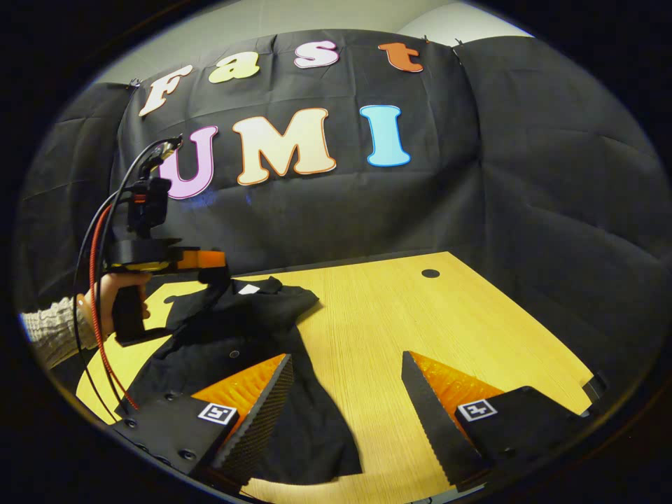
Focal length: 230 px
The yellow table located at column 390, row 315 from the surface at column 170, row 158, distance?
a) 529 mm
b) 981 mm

b

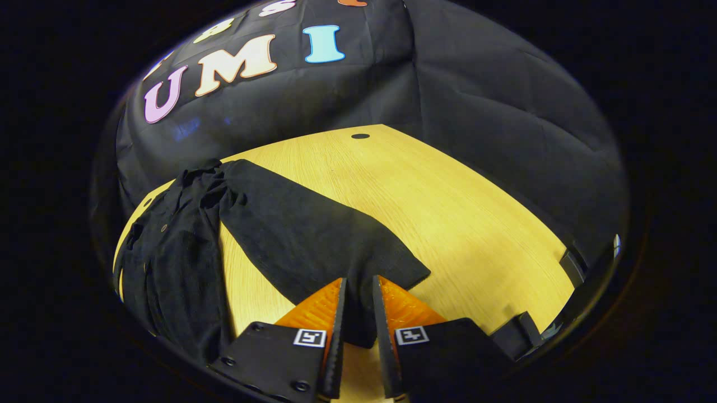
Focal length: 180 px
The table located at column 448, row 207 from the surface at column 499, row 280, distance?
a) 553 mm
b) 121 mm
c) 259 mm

b

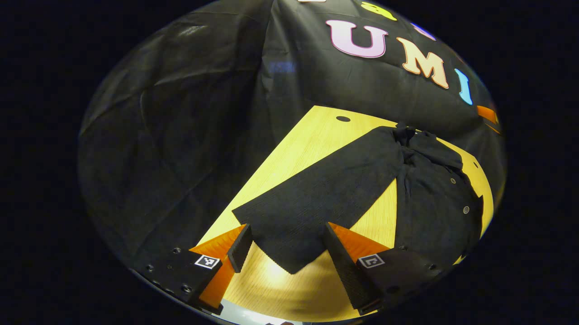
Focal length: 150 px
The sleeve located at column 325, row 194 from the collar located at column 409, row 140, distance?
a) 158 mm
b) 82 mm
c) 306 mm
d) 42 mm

c

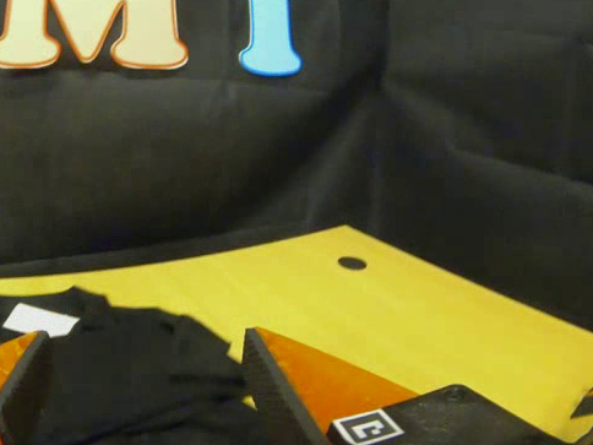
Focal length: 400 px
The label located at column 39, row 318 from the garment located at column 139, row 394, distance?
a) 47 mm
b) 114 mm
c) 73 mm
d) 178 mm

d

